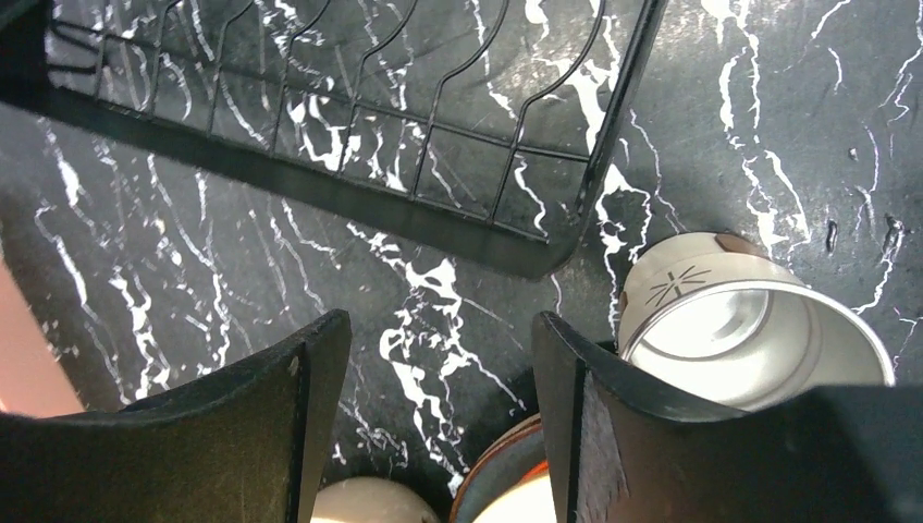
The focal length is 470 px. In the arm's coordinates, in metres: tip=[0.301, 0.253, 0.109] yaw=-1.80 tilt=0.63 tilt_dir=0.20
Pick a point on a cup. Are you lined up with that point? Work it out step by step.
Cup: at (738, 335)
Spot straight below the gripper: (499, 244)
Offset right in the picture ~ 0.115 m
Offset up in the picture ~ -0.036 m
Picture right, in the arm's axes = (cos(yaw), sin(yaw)) = (cos(-1.80), sin(-1.80)) = (-0.227, -0.974)
Picture up, in the arm's axes = (-sin(yaw), cos(yaw)) = (0.974, -0.227)
Move = offset right * picture right + offset up * picture up = 0.115 * (-0.227, -0.974) + (-0.036) * (0.974, -0.227) = (-0.061, -0.104) m
Target = tip + move = (0.301, 0.253) + (-0.061, -0.104) = (0.240, 0.149) m
Length of the move = sqrt((-0.061)**2 + (-0.104)**2) = 0.121 m
Lined up (within 0.02 m)? 0.121 >= 0.02, so no
